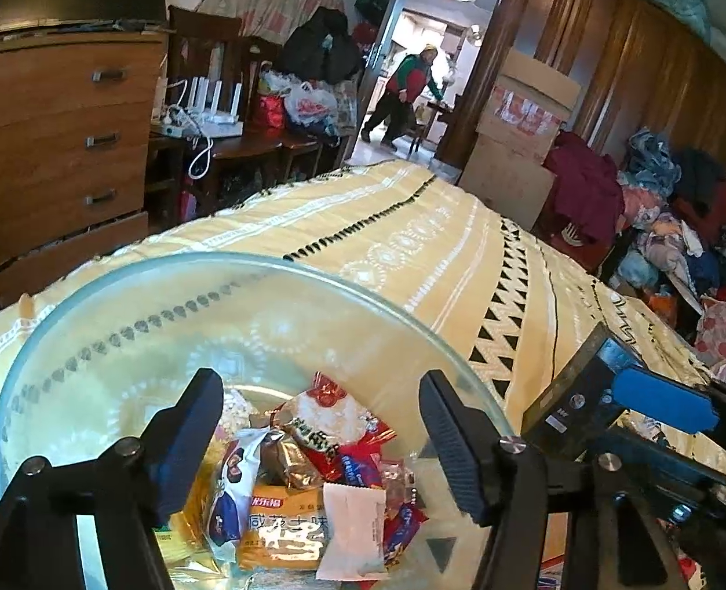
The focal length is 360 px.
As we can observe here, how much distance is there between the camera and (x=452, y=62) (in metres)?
3.854

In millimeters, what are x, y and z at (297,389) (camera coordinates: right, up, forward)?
(-66, -98, 355)

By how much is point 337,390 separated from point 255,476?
0.415 feet

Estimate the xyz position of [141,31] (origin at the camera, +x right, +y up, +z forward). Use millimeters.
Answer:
(-584, 726, 631)

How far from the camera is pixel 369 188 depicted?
0.910 meters

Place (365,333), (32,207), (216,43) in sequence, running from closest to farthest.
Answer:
(365,333)
(32,207)
(216,43)

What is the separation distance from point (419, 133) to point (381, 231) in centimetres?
411.1

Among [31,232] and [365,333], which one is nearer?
[365,333]

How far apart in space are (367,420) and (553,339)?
55.8 cm

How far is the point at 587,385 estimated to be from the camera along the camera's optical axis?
0.382 metres

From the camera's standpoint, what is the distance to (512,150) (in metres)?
1.535

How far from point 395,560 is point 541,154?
5.889 ft

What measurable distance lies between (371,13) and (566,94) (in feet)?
4.906

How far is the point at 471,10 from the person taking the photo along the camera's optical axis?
3.194 m

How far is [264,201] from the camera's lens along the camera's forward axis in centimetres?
64.7

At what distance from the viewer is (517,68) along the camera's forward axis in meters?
1.386

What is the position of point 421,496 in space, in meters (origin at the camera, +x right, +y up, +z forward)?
(0.061, -0.195, 0.306)

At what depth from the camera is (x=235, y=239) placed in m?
0.517

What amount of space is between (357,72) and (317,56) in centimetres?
30.3

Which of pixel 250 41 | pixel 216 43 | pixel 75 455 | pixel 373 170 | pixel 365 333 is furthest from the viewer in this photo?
pixel 250 41

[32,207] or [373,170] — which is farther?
[373,170]

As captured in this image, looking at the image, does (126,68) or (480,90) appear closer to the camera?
(126,68)

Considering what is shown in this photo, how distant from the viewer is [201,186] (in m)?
1.199
